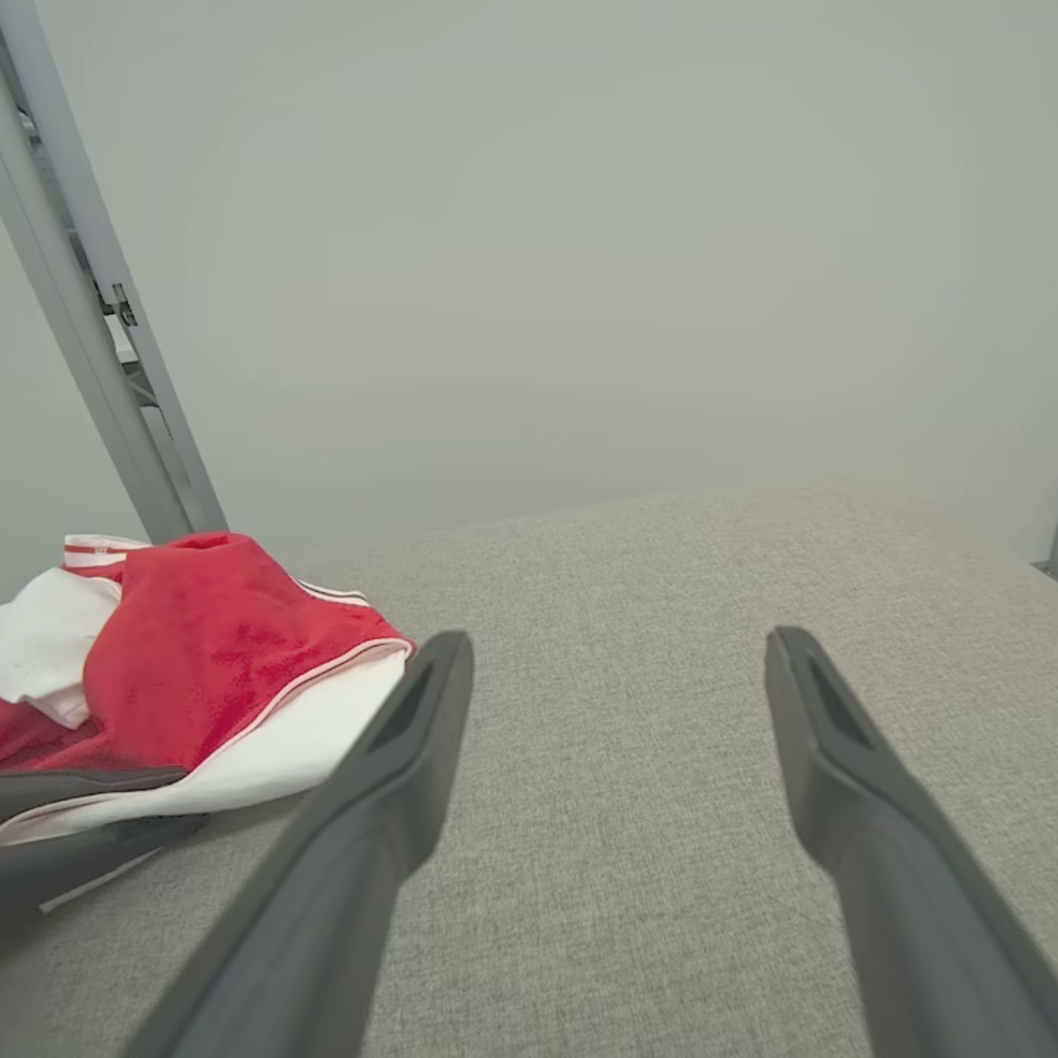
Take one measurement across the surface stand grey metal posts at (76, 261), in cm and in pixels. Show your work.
Actual size ≈ 7.8 cm
Endpoints: (30, 280), (120, 244)
Size in the image = √((120 - 30)² + (280 - 244)²) = 97 px
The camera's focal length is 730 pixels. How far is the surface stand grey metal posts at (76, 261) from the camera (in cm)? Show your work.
Distance from the camera = focal length · actual size / size in the image = 730 · 7.8 / 97 = 58.7 cm
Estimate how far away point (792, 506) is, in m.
0.449
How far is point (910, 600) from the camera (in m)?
0.344
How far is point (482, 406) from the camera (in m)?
0.691
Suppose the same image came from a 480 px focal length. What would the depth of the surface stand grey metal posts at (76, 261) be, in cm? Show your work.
Distance from the camera = focal length · actual size / size in the image = 480 · 7.8 / 97 = 38.6 cm
